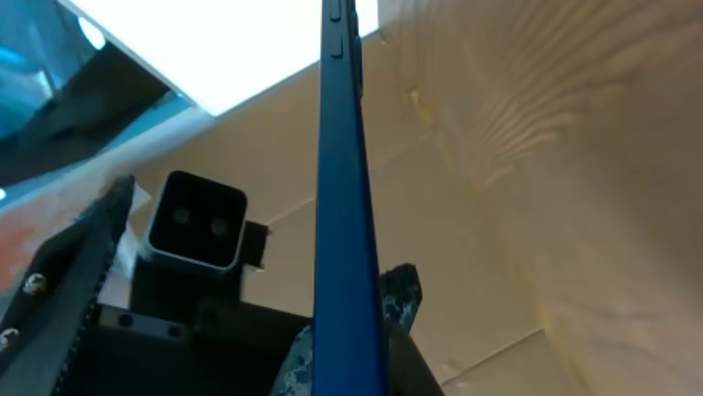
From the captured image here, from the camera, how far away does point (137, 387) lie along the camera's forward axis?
18.2 cm

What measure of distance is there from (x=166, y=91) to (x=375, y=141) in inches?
14.93

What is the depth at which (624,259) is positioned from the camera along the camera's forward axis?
47.3 cm

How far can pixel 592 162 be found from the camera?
1.417 feet

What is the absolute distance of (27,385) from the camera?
0.14 metres

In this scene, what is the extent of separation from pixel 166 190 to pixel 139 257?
1.30 inches

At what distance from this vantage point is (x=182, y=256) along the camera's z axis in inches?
9.07

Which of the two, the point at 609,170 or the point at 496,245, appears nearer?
the point at 609,170

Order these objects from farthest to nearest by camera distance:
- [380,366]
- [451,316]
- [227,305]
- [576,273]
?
1. [451,316]
2. [576,273]
3. [227,305]
4. [380,366]

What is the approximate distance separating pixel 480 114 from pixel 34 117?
682mm

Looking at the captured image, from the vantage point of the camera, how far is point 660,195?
1.184 feet

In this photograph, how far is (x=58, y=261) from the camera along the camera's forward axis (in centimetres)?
16.5

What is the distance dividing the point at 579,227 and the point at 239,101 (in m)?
0.65

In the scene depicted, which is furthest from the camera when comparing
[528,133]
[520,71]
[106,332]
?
[528,133]

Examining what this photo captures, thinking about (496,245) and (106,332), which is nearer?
(106,332)

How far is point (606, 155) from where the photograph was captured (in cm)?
40.2

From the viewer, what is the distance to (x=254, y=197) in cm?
94.7

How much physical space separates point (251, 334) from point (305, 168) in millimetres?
733

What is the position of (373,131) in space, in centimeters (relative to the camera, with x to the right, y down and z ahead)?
(4.0, -12.1, 93.6)

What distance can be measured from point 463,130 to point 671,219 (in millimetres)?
418

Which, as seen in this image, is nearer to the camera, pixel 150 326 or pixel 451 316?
pixel 150 326

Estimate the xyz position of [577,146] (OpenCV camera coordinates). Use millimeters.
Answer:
(190, -44, 438)

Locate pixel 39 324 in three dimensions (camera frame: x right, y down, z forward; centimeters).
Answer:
(-8.5, 3.4, 13.8)
